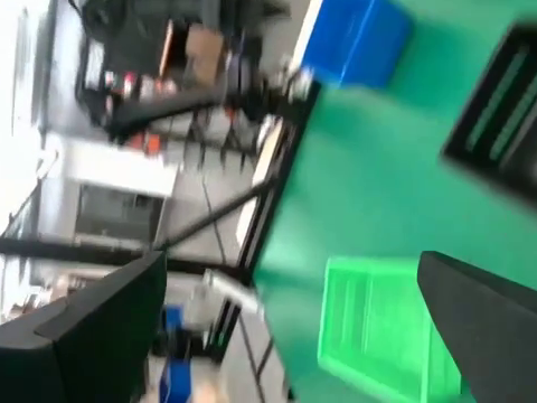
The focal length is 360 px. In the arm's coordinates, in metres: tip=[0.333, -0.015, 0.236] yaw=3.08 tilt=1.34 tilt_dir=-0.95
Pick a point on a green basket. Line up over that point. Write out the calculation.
Green basket: at (382, 346)
Where the gripper would land: right of the image
Gap right in the image ≈ -0.250 m
Gap up in the image ≈ 0.016 m
Image right, in the arm's axes = (cos(yaw), sin(yaw)) = (cos(3.08), sin(3.08)) = (-0.998, 0.062)
Image up, in the arm's axes = (-sin(yaw), cos(yaw)) = (-0.062, -0.998)
Move = gap right × image right + gap up × image up = -0.250 × (-0.998, 0.062) + 0.016 × (-0.062, -0.998) = (0.249, -0.031) m
Goal = tip + move = (0.333, -0.015) + (0.249, -0.031) = (0.582, -0.046) m
Distance to move = √(0.249² + (-0.031)²) = 0.251 m
Lined up before moving (within 0.02 m)? 0.251 ≥ 0.02, so no
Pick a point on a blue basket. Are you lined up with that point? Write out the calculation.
Blue basket: at (364, 27)
Where the gripper would land: right of the image
Gap right in the image ≈ -0.113 m
Gap up in the image ≈ 0.341 m
Image right, in the arm's axes = (cos(yaw), sin(yaw)) = (cos(3.08), sin(3.08)) = (-0.998, 0.062)
Image up, in the arm's axes = (-sin(yaw), cos(yaw)) = (-0.062, -0.998)
Move = gap right × image right + gap up × image up = -0.113 × (-0.998, 0.062) + 0.341 × (-0.062, -0.998) = (0.092, -0.347) m
Goal = tip + move = (0.333, -0.015) + (0.092, -0.347) = (0.425, -0.362) m
Distance to move = √(0.092² + (-0.347)²) = 0.359 m
Lined up (within 0.02 m)? 0.359 ≥ 0.02, so no
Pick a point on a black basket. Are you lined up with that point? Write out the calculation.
Black basket: at (530, 141)
Where the gripper would land: right of the image
Gap right in the image ≈ -0.039 m
Gap up in the image ≈ 0.141 m
Image right, in the arm's axes = (cos(yaw), sin(yaw)) = (cos(3.08), sin(3.08)) = (-0.998, 0.062)
Image up, in the arm's axes = (-sin(yaw), cos(yaw)) = (-0.062, -0.998)
Move = gap right × image right + gap up × image up = -0.039 × (-0.998, 0.062) + 0.141 × (-0.062, -0.998) = (0.030, -0.143) m
Goal = tip + move = (0.333, -0.015) + (0.030, -0.143) = (0.363, -0.158) m
Distance to move = √(0.030² + (-0.143)²) = 0.146 m
Lined up (within 0.02 m)? 0.146 ≥ 0.02, so no
